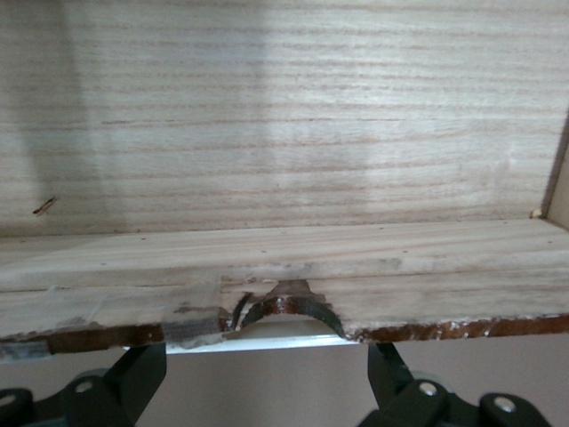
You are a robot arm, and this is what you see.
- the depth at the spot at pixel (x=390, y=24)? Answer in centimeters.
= 15.2
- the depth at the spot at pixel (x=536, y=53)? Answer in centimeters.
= 16.1
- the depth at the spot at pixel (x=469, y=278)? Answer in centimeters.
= 15.2
